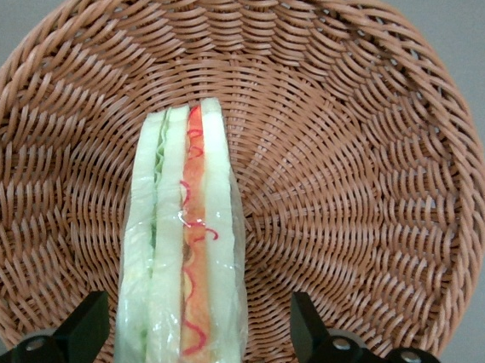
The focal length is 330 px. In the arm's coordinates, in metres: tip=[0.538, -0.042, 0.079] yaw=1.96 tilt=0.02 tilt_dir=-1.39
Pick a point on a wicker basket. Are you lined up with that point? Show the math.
Wicker basket: pixel (355, 148)
Spot straight below the gripper: (201, 299)
Gap right in the picture ≈ 0.096 m
Gap up in the picture ≈ 0.072 m
Picture right, in the arm's axes = (cos(yaw), sin(yaw)) = (cos(1.96), sin(1.96)) = (-0.379, 0.925)
Picture up, in the arm's axes = (-sin(yaw), cos(yaw)) = (-0.925, -0.379)
Move = gap right * picture right + gap up * picture up = 0.096 * (-0.379, 0.925) + 0.072 * (-0.925, -0.379) = (-0.103, 0.062) m
Goal = tip + move = (0.538, -0.042) + (-0.103, 0.062) = (0.435, 0.020) m
Distance to move = sqrt((-0.103)^2 + 0.062^2) = 0.120 m
Lined up (within 0.02 m)? 0.120 >= 0.02, so no
